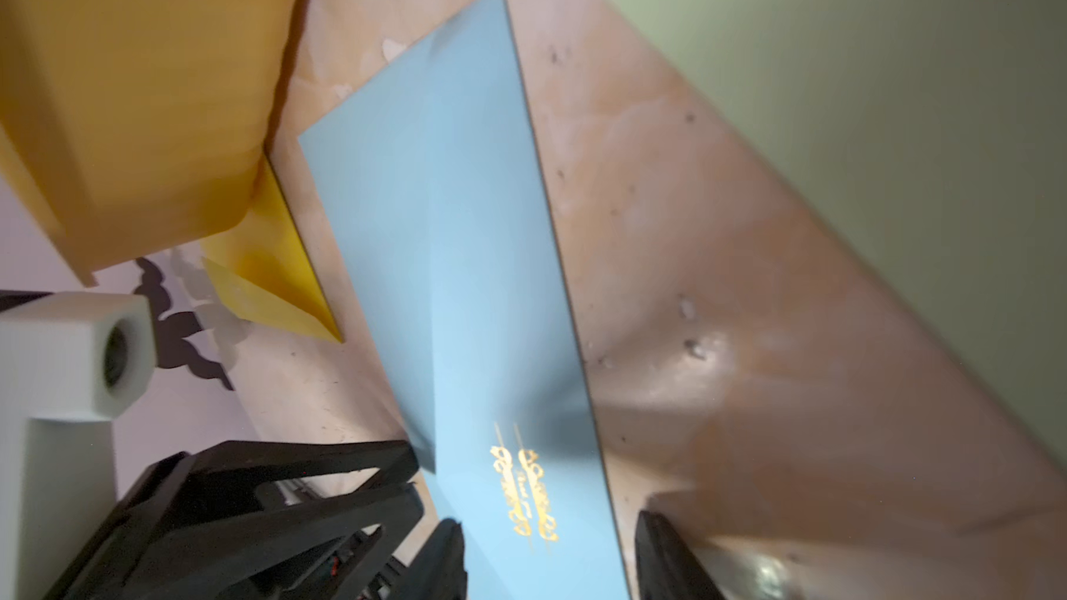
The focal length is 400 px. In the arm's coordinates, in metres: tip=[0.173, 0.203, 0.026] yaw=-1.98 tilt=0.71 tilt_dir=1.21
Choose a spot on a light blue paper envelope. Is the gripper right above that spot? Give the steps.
Light blue paper envelope: pixel (421, 156)
Where the gripper would land: (597, 487)
Gap right in the image ≈ -0.058 m
Gap up in the image ≈ 0.075 m
Image right, in the arm's axes = (cos(yaw), sin(yaw)) = (cos(-1.98), sin(-1.98)) = (-0.398, -0.917)
Image up, in the arm's axes = (-sin(yaw), cos(yaw)) = (0.917, -0.398)
Move = gap right · image right + gap up · image up = -0.058 · (-0.398, -0.917) + 0.075 · (0.917, -0.398) = (0.092, 0.023) m
Target = tip + move = (0.173, 0.203) + (0.092, 0.023) = (0.265, 0.226) m
Distance to move = √(0.092² + 0.023²) = 0.095 m
Lined up (within 0.02 m)? 0.095 ≥ 0.02, so no
